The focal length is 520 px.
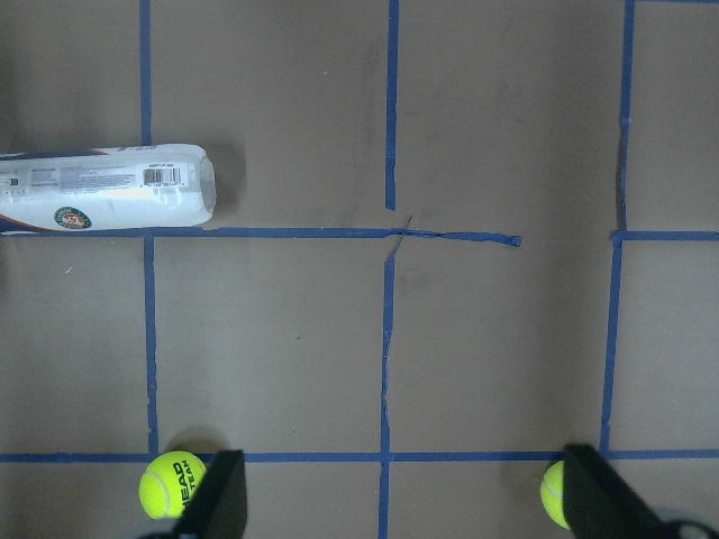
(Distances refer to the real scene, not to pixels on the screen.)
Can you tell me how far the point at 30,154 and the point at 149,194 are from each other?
118mm

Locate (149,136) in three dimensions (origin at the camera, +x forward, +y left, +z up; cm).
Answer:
(51.8, 20.9, 13.4)

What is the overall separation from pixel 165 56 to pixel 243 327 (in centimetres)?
27.9

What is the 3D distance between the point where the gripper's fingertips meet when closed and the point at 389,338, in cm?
38.6

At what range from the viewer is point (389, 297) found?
1.775 feet

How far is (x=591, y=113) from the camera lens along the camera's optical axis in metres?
0.530

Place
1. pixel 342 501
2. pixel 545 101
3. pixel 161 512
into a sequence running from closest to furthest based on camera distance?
pixel 161 512, pixel 545 101, pixel 342 501

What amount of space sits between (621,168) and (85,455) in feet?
2.075

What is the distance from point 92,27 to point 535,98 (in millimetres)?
442

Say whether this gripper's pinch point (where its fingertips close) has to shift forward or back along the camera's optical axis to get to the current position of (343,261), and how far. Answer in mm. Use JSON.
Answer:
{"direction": "forward", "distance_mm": 375}

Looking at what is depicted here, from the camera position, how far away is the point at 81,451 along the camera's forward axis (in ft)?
1.791

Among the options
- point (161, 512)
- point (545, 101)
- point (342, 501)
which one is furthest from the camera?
point (342, 501)

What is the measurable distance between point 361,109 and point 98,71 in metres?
0.260

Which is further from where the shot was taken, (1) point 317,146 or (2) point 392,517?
(2) point 392,517

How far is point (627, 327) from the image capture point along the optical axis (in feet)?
1.815

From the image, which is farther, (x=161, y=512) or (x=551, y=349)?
(x=551, y=349)

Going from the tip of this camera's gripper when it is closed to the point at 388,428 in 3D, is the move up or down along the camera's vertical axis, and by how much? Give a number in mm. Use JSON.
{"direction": "down", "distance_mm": 109}

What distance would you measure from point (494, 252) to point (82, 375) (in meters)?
0.445

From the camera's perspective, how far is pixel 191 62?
1.679 ft

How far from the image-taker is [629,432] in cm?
56.5

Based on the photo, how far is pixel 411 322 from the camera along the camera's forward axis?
54.5 cm

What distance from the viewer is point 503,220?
53.7 cm

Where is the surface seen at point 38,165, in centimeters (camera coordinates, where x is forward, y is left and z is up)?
(45.2, 28.0, 9.2)

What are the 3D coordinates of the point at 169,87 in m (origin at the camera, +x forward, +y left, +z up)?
(0.513, 0.189, 0.182)

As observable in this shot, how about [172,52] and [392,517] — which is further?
[392,517]

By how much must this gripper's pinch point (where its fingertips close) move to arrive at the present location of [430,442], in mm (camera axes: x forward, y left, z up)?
(398, -63, -126)

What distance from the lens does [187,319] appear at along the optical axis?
0.536 m
